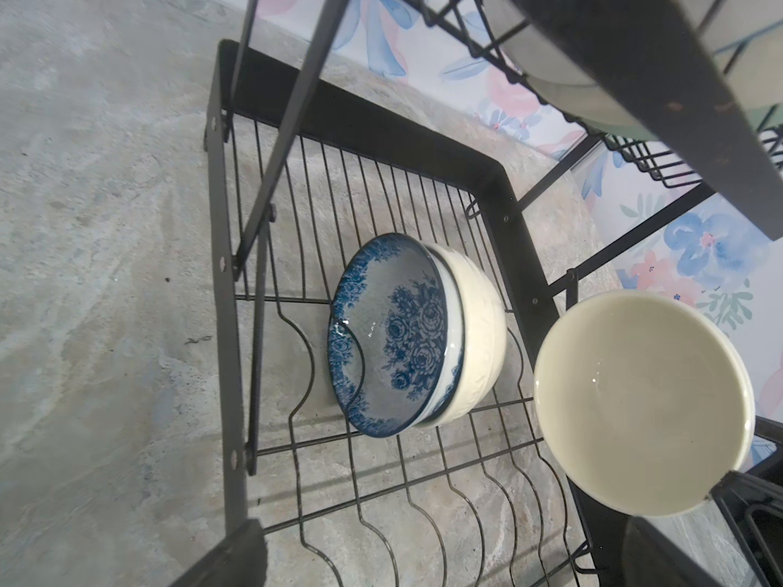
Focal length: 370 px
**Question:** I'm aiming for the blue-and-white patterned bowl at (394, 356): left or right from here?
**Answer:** Left

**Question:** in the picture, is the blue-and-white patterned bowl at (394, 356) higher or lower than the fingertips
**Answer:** Higher

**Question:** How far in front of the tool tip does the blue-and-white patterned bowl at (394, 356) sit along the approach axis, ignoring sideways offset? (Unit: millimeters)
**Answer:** 173 millimeters

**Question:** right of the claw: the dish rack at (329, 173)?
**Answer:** No

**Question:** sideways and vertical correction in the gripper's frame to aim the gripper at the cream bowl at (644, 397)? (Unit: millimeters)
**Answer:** Right 119 millimeters, down 42 millimeters

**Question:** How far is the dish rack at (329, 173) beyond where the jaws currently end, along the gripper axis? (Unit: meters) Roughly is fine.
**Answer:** 0.30 meters

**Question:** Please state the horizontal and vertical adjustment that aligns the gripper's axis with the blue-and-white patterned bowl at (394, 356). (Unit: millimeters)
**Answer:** Left 35 millimeters, down 51 millimeters

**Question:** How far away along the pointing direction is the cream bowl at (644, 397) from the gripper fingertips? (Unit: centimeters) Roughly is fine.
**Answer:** 11 centimeters

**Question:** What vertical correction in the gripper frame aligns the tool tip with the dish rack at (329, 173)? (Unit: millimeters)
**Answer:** Up 56 millimeters

